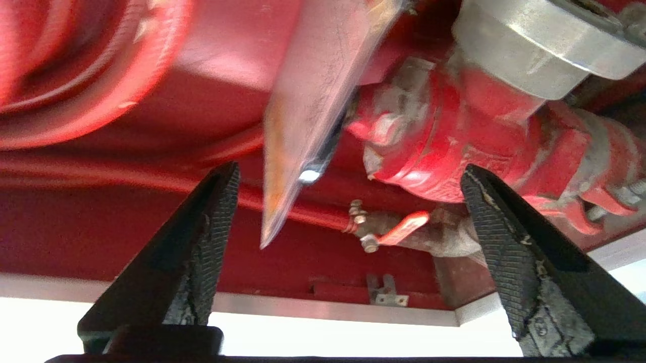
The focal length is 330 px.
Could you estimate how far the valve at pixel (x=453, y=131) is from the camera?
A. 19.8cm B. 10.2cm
A

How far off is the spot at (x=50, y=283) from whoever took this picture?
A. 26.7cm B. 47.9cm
A

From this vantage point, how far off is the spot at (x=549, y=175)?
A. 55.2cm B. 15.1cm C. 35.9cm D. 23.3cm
D

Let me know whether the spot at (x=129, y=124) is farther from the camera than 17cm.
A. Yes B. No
A

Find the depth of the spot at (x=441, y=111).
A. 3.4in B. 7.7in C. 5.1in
B

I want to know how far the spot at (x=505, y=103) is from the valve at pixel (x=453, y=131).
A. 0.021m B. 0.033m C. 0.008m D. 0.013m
B

